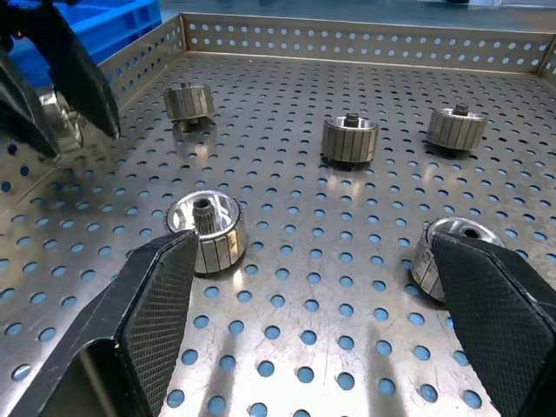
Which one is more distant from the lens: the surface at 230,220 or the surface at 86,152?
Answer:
The surface at 86,152
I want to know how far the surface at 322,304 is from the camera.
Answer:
About 15.4 cm
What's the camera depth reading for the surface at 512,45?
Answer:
About 37.7 cm
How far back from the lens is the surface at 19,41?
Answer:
About 21.4 cm
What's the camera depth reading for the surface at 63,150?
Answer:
About 20.4 cm
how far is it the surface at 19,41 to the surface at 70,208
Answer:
About 11.5 cm
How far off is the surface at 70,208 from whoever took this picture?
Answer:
About 20.3 cm
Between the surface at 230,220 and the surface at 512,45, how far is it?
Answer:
About 41.0 cm
